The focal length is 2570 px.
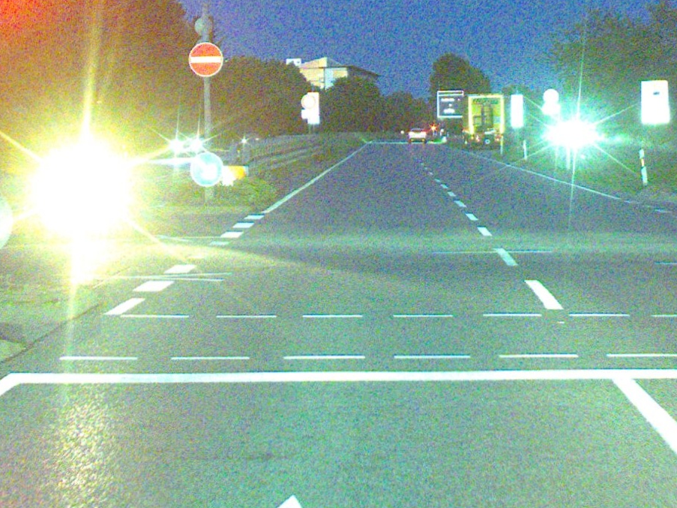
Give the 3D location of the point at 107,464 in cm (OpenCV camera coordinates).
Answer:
(-102, 92, 1139)

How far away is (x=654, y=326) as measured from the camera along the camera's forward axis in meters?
19.2

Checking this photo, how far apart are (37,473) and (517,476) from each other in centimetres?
206

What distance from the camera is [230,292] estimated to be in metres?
23.5

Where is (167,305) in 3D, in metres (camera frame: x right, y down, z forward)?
(-1.42, 0.43, 21.44)

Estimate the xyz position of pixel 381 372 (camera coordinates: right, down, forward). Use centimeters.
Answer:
(26, 71, 1556)

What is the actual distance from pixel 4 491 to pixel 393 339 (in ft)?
25.3

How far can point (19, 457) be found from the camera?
11.7 m

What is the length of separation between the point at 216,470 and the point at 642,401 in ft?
11.6

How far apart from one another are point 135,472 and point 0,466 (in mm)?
641

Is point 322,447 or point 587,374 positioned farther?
point 587,374

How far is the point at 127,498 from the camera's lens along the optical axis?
1042 cm

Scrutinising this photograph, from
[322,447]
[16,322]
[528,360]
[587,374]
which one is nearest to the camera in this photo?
[322,447]

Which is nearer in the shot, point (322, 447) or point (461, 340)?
point (322, 447)

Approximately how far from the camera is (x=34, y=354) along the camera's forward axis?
54.7ft

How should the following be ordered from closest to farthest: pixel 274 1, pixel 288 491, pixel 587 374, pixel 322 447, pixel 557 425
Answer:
pixel 288 491 → pixel 322 447 → pixel 557 425 → pixel 587 374 → pixel 274 1

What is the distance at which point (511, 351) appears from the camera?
17028 millimetres

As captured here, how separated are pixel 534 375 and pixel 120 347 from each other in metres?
3.42

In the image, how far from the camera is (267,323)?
19.6m

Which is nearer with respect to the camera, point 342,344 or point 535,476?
point 535,476

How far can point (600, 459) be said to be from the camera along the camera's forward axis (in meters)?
11.6

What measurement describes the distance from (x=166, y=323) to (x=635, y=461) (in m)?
8.53

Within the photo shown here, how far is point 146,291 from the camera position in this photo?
2343cm
